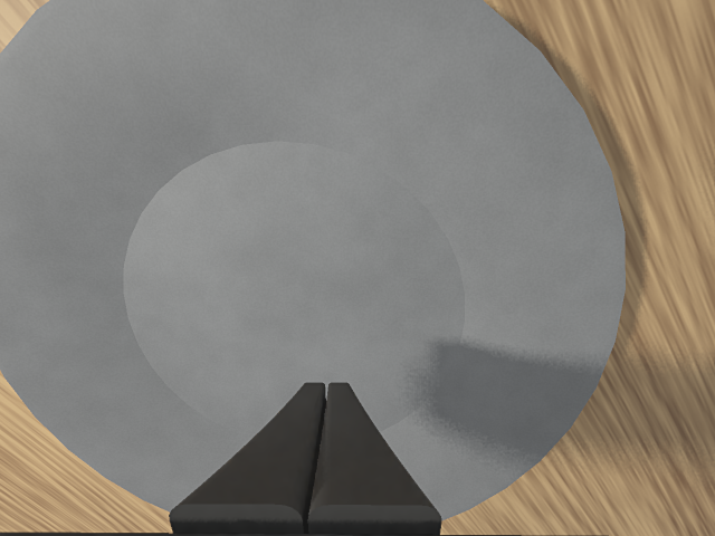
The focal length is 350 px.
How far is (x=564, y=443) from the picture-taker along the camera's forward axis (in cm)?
17.8

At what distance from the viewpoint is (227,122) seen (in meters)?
0.122

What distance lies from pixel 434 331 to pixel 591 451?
0.111 meters

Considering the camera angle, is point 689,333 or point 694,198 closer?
point 694,198

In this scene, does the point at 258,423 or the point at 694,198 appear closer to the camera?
the point at 694,198

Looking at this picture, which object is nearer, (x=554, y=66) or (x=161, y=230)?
(x=554, y=66)

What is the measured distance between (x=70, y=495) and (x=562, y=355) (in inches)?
10.82

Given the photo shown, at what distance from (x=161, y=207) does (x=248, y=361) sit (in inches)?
2.96

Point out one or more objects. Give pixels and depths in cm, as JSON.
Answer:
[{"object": "plate", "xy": [299, 235], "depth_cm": 13.8}]

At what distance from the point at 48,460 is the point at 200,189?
0.615 ft

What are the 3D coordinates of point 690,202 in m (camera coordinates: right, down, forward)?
(0.124, -0.024, 0.132)

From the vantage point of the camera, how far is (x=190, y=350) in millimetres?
160

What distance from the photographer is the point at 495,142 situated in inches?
4.53

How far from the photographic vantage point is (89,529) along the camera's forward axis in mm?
218

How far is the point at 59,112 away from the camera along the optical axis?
0.116 metres

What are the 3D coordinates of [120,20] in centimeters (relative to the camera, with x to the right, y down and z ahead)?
(-7.0, -7.3, 10.4)

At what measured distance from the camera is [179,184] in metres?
0.133

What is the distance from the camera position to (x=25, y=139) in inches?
4.66
